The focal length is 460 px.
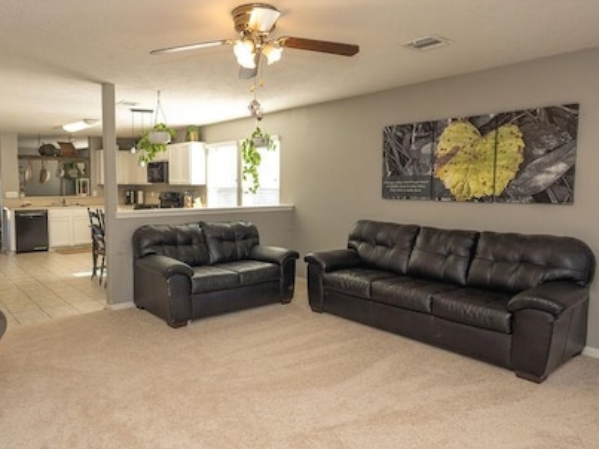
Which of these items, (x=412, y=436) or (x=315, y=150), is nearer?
(x=412, y=436)

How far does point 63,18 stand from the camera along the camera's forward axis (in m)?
2.72

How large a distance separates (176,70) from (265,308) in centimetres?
260

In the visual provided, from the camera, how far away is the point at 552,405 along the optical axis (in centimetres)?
311

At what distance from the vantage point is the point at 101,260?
6779 millimetres

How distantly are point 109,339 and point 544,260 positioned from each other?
3648mm

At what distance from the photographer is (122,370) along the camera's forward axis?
3187 mm

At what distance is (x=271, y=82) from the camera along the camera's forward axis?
4.78m

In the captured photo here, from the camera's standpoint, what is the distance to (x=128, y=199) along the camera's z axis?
9494mm

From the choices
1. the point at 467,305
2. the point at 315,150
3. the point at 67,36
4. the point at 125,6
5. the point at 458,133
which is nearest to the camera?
the point at 125,6

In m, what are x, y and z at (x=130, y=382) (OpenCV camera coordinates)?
(-1.17, 1.09, 3.01)

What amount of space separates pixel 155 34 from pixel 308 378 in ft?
8.76

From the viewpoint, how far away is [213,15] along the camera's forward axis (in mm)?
2823

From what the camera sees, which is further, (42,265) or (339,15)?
(42,265)

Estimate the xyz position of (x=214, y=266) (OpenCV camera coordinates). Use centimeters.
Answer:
(-92, 45, 480)

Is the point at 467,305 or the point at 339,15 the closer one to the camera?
the point at 339,15

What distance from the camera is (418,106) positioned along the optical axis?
16.6 ft

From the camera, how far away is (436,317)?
3.91m

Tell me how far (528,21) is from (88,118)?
19.9ft

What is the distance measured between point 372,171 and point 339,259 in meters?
1.23

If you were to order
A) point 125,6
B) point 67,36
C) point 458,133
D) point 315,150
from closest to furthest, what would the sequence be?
1. point 125,6
2. point 67,36
3. point 458,133
4. point 315,150

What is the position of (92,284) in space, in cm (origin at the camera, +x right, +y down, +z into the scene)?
(-278, 81, 579)

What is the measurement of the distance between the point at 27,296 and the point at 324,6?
15.4 feet
